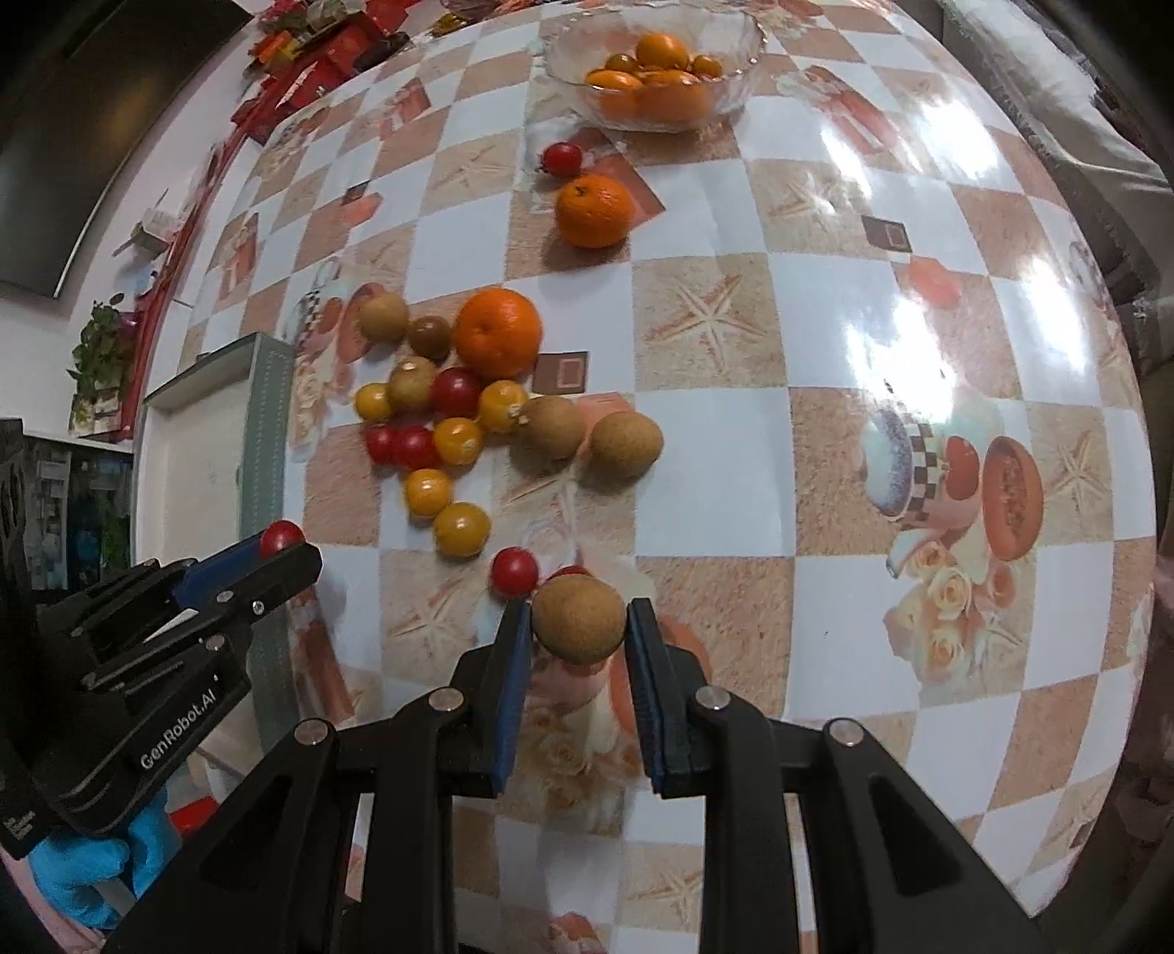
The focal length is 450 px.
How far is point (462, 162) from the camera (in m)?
0.223
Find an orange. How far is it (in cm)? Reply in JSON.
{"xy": [499, 326], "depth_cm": 16.6}
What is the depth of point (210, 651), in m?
0.089
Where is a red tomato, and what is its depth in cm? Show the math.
Location: (515, 568)
Opposite edges: (490, 572), (538, 572)
Size in the image = 538 − 490 = 48 px
True size ≈ 1.9 cm
Distance = focal length × true size ÷ size in the image = 450 × 1.9 ÷ 48 = 17.8 cm
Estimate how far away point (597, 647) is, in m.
0.109
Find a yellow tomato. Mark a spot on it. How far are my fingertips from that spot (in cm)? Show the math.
Where the fingertips would meet: at (580, 624), depth ≈ 12.9 cm
Yellow tomato: at (425, 488), depth ≈ 18.4 cm
Ahead = object depth − fingertip depth = 18.4 − 12.9 = 5.5 cm
Right of the fingertips ≈ -6.5 cm
Down from the fingertips ≈ -4.2 cm
Total distance = √(ahead² + right² + down²) = √(5.5² + (-6.5)² + (-4.2)²) = 9.5 cm
